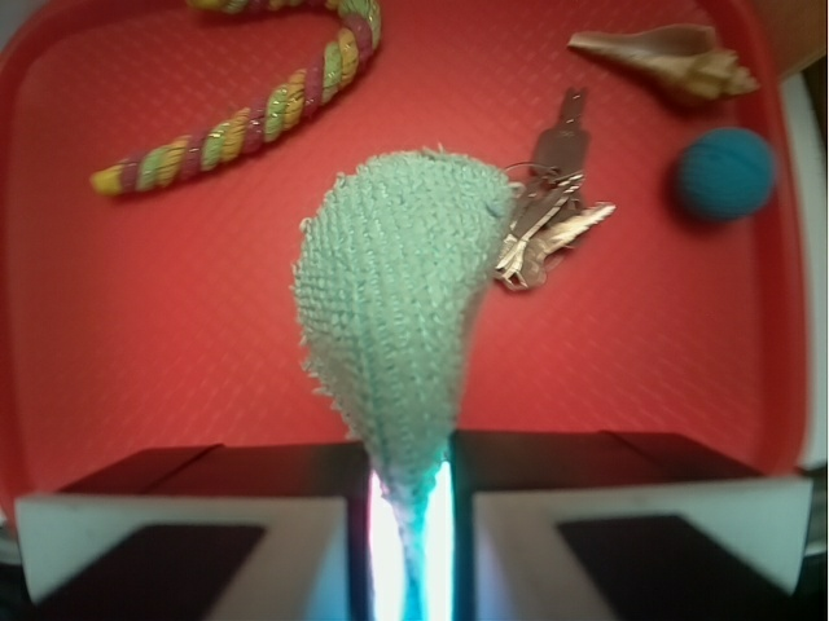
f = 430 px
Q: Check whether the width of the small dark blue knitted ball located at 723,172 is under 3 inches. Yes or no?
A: yes
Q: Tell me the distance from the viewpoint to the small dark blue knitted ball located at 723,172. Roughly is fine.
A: approximately 17 centimetres
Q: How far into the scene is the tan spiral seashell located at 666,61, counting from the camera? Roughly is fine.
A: approximately 19 centimetres
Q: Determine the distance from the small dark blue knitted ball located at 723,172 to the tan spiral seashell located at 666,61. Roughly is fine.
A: approximately 6 centimetres
